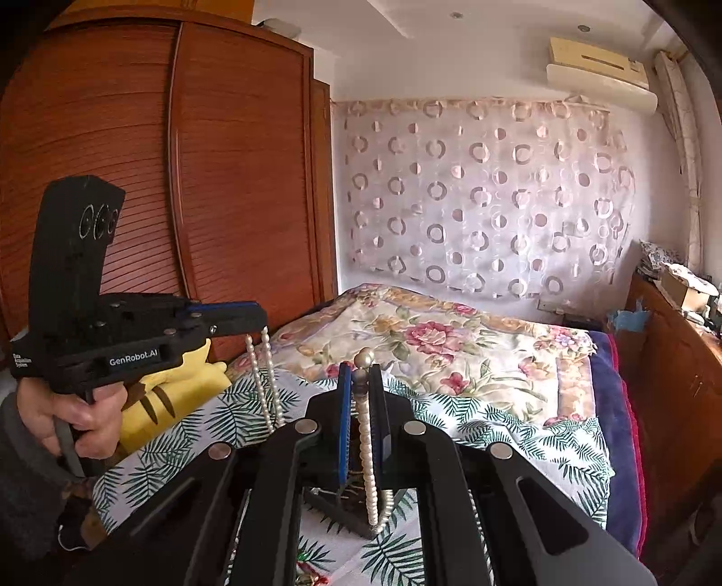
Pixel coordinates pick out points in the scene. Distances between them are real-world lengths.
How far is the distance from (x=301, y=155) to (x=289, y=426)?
1362mm

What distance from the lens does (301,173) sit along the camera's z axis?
1215 millimetres

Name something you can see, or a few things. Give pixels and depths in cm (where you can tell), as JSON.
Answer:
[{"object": "palm-leaf cloth", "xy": [497, 433]}, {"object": "black jewelry box", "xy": [357, 510], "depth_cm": 27.2}, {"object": "pearl necklace", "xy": [367, 455]}]

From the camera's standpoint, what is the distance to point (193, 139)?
27.64 inches

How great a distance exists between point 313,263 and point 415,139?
1.259m

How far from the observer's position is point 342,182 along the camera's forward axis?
221.0cm

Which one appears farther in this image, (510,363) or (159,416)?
(510,363)

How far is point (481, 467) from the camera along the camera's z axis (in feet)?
0.212

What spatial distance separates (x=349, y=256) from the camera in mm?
2451

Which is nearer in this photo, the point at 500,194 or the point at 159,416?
the point at 159,416

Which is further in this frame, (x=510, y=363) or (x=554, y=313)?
(x=554, y=313)

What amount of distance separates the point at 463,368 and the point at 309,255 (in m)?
0.921

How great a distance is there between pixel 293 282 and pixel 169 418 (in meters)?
0.904

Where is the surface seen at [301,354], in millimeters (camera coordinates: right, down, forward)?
(-211, 185, 983)

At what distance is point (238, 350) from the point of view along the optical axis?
1084 millimetres

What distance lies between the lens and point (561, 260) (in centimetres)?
156.4

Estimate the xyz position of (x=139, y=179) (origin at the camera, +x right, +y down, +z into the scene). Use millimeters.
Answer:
(-701, -398, 606)

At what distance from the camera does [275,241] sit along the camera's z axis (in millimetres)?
1180
